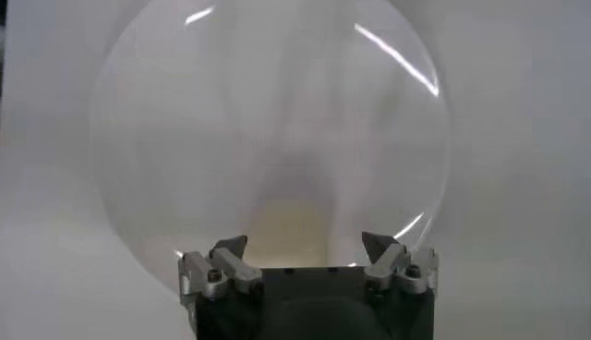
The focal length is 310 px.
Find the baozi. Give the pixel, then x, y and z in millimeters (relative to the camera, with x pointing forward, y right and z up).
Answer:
[288,231], at (288, -9, -53)

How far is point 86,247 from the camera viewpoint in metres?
0.27

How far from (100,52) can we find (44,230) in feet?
0.55

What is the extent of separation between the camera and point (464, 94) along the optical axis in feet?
1.02

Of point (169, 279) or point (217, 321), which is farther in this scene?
point (169, 279)

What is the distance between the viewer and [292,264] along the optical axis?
0.29 meters

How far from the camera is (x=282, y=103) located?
29.0cm

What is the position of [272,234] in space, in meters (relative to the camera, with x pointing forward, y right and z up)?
(0.287, -0.023, -0.055)

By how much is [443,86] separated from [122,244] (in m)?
0.34

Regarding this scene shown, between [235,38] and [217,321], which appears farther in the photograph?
[235,38]

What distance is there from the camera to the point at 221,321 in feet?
0.42

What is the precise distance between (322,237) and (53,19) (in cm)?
31.6

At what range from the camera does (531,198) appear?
317 mm

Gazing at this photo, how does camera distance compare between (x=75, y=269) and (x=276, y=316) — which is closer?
(x=276, y=316)

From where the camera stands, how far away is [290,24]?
0.933 ft

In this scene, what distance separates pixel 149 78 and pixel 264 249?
18.5 cm

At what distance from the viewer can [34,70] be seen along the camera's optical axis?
0.883ft

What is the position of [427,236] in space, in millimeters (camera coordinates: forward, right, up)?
(303, 129, -61)
